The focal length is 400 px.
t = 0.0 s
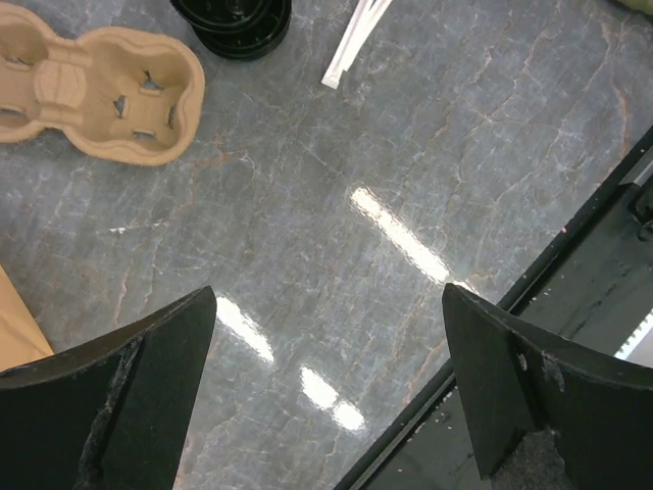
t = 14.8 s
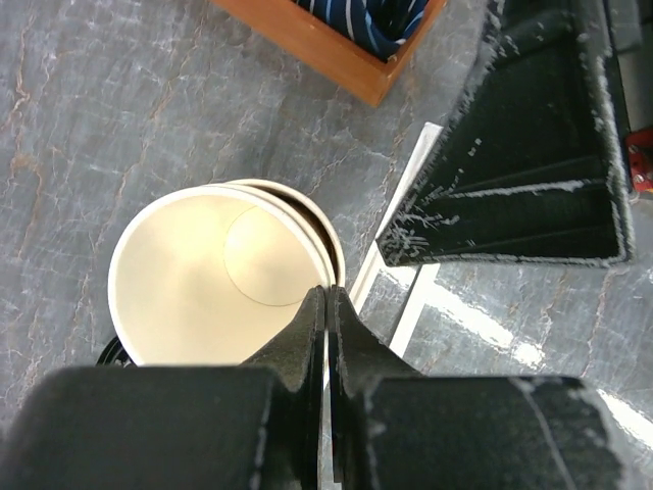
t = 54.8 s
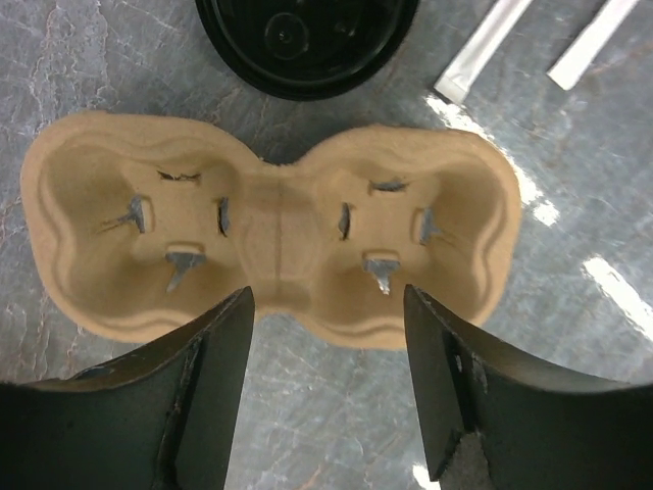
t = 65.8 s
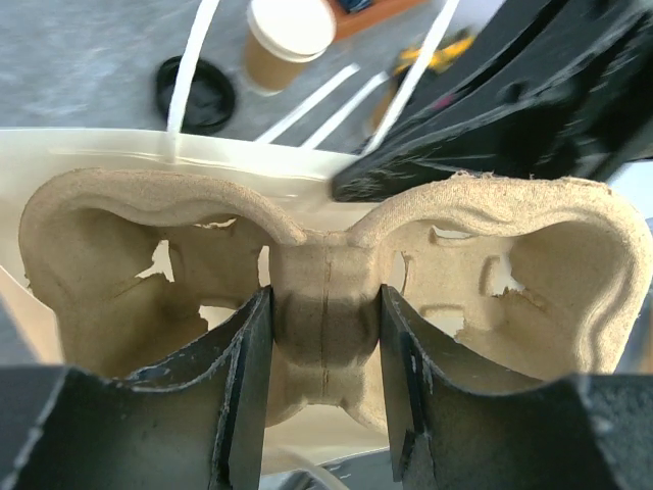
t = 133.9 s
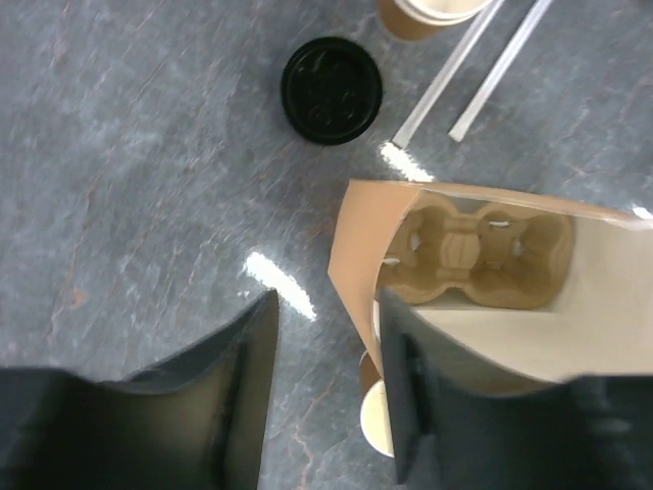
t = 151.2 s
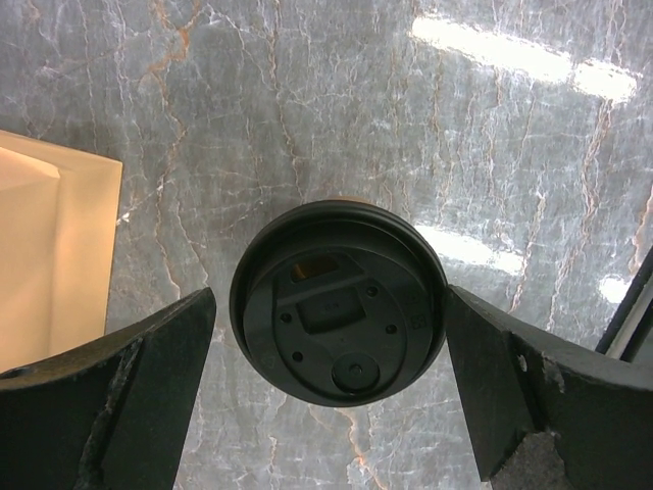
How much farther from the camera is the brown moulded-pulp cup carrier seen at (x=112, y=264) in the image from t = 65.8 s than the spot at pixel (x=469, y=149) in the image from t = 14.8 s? 1.5 inches
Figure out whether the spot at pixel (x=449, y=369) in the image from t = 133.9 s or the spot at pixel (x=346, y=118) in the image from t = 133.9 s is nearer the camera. the spot at pixel (x=449, y=369) in the image from t = 133.9 s
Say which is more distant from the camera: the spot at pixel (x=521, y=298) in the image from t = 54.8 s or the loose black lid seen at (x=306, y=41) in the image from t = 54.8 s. the spot at pixel (x=521, y=298) in the image from t = 54.8 s
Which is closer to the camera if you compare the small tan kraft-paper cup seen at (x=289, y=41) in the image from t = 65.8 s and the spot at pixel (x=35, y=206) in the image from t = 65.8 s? the spot at pixel (x=35, y=206) in the image from t = 65.8 s
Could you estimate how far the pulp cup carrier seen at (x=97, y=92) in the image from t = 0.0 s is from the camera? ~12.8 inches
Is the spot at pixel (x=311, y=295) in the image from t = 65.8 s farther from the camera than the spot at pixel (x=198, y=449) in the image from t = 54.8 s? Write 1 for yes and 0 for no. 1
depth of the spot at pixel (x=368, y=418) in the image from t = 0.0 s ~15.5 inches
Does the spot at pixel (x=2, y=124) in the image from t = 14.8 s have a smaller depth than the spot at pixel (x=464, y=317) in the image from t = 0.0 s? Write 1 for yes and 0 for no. 0
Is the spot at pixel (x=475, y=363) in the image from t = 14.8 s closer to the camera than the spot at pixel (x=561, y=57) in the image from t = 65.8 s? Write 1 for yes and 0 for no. 0
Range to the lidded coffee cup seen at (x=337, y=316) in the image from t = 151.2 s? ~5.9 inches
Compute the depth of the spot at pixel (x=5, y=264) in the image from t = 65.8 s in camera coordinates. ~8.3 inches
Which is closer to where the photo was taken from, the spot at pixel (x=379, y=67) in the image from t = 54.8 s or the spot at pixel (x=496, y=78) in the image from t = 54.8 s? the spot at pixel (x=379, y=67) in the image from t = 54.8 s
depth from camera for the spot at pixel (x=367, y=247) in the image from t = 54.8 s ~8.8 inches
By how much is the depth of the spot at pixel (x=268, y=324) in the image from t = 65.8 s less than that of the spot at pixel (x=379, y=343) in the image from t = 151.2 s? 1.7 inches
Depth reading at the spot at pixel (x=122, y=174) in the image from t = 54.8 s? ~7.7 inches
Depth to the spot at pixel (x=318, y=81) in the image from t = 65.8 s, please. ~21.8 inches
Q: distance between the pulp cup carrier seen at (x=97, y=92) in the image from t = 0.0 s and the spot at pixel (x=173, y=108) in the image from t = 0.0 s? ~2.4 inches
